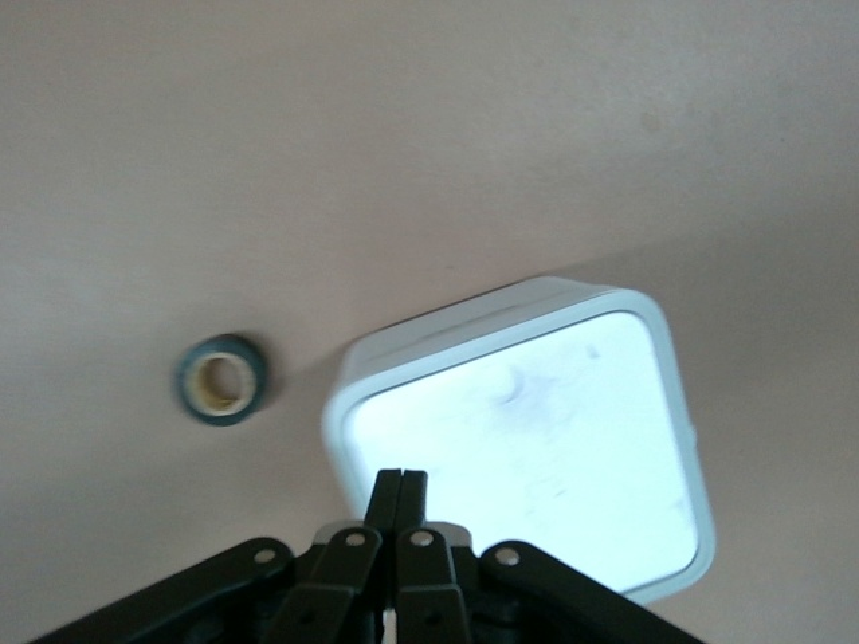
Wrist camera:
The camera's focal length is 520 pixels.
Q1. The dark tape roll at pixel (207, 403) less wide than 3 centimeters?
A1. no

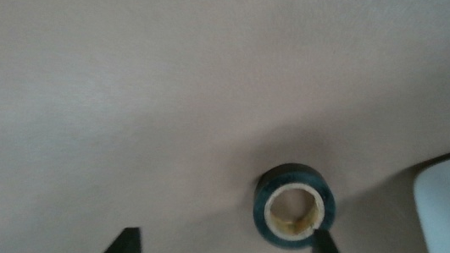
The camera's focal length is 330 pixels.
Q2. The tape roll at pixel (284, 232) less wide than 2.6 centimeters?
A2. no

